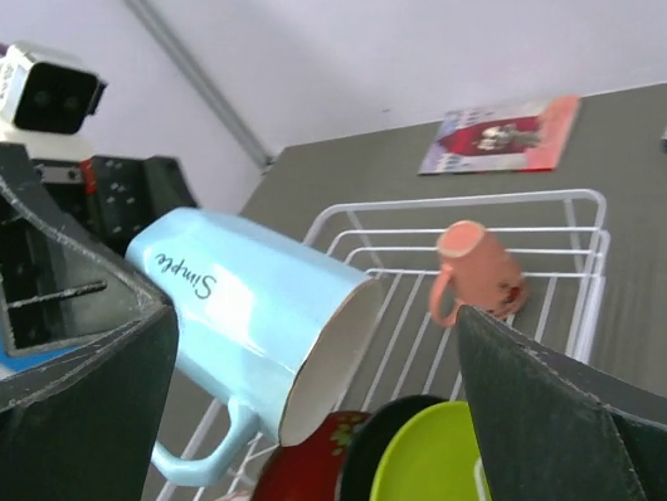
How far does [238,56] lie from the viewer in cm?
88.9

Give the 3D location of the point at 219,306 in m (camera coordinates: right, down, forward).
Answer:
(-0.045, 0.022, 0.195)

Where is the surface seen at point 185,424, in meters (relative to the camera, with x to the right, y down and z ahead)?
(-0.194, 0.229, 0.644)

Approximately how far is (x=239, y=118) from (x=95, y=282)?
864 millimetres

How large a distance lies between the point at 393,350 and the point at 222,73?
66.4cm

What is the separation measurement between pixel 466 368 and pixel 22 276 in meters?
0.203

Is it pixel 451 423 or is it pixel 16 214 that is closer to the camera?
pixel 16 214

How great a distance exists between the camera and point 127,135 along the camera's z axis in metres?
0.867

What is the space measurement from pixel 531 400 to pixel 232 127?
99.8 centimetres

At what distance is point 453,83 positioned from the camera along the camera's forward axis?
740 mm

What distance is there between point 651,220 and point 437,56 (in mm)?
376

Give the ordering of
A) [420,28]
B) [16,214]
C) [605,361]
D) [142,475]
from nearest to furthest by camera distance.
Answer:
[142,475] < [16,214] < [605,361] < [420,28]

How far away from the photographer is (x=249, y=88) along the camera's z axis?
0.948 metres

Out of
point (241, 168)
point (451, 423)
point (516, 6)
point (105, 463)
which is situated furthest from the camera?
point (241, 168)

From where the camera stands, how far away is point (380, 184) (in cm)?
77.2

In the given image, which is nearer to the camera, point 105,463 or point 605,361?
point 105,463

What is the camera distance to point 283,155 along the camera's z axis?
3.336ft

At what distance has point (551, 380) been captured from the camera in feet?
0.293

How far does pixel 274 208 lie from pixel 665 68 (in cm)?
60.7

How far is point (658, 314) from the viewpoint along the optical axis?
431 mm

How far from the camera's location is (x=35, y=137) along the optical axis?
27.2 centimetres

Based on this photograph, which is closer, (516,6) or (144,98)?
(516,6)

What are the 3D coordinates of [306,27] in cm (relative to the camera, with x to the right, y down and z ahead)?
(-4.3, -35.3, 77.5)
